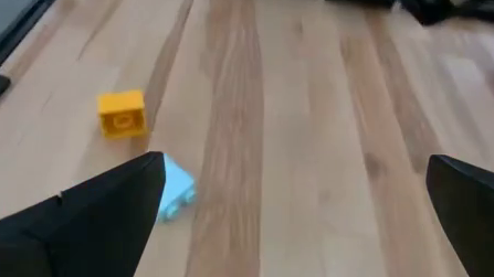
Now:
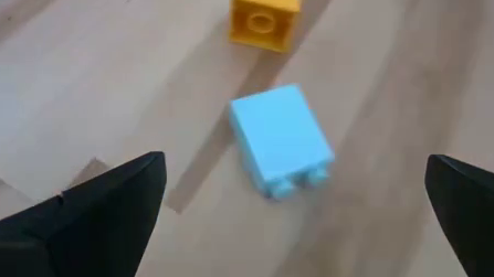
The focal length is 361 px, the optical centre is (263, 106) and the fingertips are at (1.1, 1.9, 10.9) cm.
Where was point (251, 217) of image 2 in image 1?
[159, 237]
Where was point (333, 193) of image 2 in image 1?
[202, 202]
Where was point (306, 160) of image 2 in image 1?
[181, 188]
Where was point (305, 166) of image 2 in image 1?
[181, 191]
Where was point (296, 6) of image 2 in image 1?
[142, 103]
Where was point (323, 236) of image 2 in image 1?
[206, 230]
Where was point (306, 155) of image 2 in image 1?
[180, 185]
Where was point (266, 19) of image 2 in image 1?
[126, 118]
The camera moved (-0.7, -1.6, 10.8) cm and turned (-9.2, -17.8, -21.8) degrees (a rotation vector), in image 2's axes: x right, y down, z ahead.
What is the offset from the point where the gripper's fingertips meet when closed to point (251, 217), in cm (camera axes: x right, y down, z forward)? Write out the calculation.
Match in image 1: (159, 237)
Lens distortion: small
Without the rotation = (159, 237) rotated by (9.2, 17.8, 21.8) degrees = (246, 147)
Shift in y = 147 − 217 = -70 px
Pixels from centre = 147 − 106 = 41 px
Depth = (focal length × move down − pixels from centre × move ahead) ÷ shift = (361 × (-1.6) − 41 × 10.8) ÷ (-70) = (-577.6 − 442.8) ÷ (-70) = -1020.4 ÷ (-70) = 14.6 cm
Right of the camera = (x − centre x) × depth ÷ focal length = (251 − 263) × 14.6 ÷ 361 = -0.5 cm
Down from the camera = (y − centre y) × depth ÷ focal length = (217 − 106) × 14.6 ÷ 361 = 4.5 cm
Offset = (right, down, depth) − fingertips = (-0.5, 4.5, 14.6) − (1.1, 1.9, 10.9) = (-1.6, 2.6, 3.7) cm
Between the fingers? no
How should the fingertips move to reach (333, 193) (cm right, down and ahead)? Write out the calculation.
Match in image 1: (202, 202)
Lens distortion: small
Without the rotation = (202, 202) rotated by (9.2, 17.8, 21.8) degrees = (293, 135)
Shift in y = 135 − 193 = -58 px
Pixels from centre = 135 − 106 = 29 px
Depth = (focal length × move down − pixels from centre × move ahead) ÷ shift = (361 × (-1.6) − 29 × 10.8) ÷ (-58) = (-577.6 − 313.2) ÷ (-58) = -890.8 ÷ (-58) = 15.4 cm
Right of the camera = (x − centre x) × depth ÷ focal length = (333 − 263) × 15.4 ÷ 361 = 3.0 cm
Down from the camera = (y − centre y) × depth ÷ focal length = (193 − 106) × 15.4 ÷ 361 = 3.7 cm
Offset = (right, down, depth) − fingertips = (3.0, 3.7, 15.4) − (1.1, 1.9, 10.9) = (1.9, 1.8, 4.5) cm
Between the fingers? no
